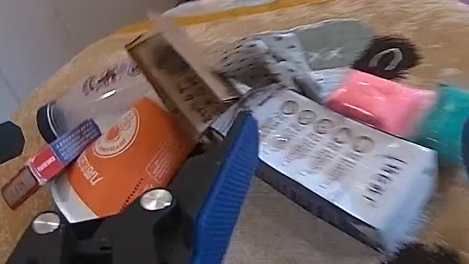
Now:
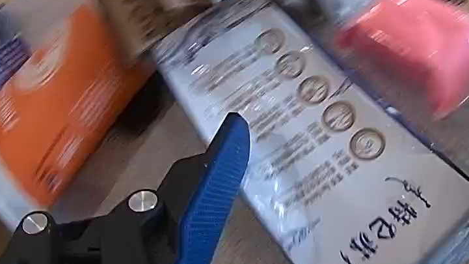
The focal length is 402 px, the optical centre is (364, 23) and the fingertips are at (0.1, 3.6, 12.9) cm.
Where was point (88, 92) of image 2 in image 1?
[156, 156]
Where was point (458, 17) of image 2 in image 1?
[397, 88]
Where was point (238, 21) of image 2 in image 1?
[264, 101]
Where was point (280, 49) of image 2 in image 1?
[297, 111]
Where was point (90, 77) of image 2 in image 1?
[157, 147]
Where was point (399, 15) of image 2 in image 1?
[358, 92]
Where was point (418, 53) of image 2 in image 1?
[371, 112]
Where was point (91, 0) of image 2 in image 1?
[152, 97]
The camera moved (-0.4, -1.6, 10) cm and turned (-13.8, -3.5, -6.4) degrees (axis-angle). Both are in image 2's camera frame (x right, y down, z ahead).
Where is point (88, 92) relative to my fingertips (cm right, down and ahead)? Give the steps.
Same point in image 1: (156, 156)
Lens distortion: too large to triangulate
Depth ≈ 14.5 cm
Right of the camera ≈ -12.2 cm
Down from the camera ≈ 3.0 cm
Offset = (right, down, depth) - fingertips = (-12.2, 3.0, 14.5) - (0.1, 3.6, 12.9) = (-12.3, -0.6, 1.6) cm
Between the fingers? no
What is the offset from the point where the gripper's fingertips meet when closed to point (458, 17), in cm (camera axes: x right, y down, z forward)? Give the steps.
Same point in image 1: (397, 88)
Lens distortion: too large to triangulate
Depth ≈ 16.8 cm
Right of the camera = (x - centre x) · depth / focal length = (458 - 364) · 16.8 / 402 = 3.9 cm
Down from the camera = (y - centre y) · depth / focal length = (17 - 23) · 16.8 / 402 = -0.3 cm
Offset = (right, down, depth) - fingertips = (3.9, -0.3, 16.8) - (0.1, 3.6, 12.9) = (3.8, -3.9, 3.9) cm
Between the fingers? no
